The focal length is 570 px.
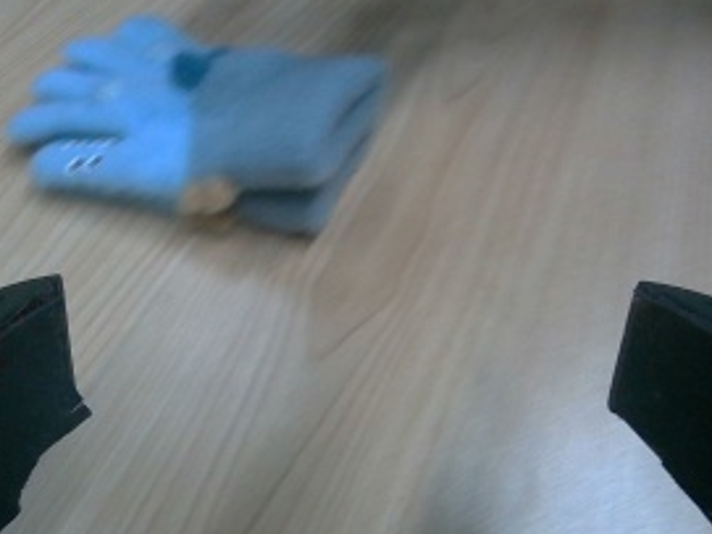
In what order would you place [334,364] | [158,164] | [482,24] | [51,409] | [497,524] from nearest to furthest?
[51,409] < [497,524] < [334,364] < [158,164] < [482,24]

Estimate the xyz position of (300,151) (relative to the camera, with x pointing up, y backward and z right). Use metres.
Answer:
(0.034, -0.166, -0.017)

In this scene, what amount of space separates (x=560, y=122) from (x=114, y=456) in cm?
19.3

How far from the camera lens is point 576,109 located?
0.759ft

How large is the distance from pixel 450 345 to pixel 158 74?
14.4cm

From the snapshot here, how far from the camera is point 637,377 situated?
9.0 cm

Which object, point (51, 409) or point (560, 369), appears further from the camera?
point (560, 369)

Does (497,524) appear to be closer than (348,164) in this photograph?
Yes

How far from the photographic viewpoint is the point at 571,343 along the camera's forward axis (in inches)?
6.38

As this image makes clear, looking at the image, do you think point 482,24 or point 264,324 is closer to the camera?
point 264,324

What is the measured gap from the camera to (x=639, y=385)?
0.090 meters

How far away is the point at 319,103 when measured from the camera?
174 mm

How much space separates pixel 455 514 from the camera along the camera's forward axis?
13.0cm

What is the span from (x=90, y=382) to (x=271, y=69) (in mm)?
114

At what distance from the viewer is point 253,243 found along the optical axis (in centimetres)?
17.9

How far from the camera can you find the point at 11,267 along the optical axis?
16.7 cm

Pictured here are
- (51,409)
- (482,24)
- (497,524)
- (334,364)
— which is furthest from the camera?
(482,24)

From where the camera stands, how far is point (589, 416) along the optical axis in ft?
0.487

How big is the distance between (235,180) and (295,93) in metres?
0.033

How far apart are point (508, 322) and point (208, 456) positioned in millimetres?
89

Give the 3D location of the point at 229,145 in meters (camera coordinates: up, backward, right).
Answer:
(0.038, -0.175, -0.040)

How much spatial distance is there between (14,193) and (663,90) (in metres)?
0.250

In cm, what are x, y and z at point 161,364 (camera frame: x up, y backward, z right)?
(-2.6, -14.9, -5.3)
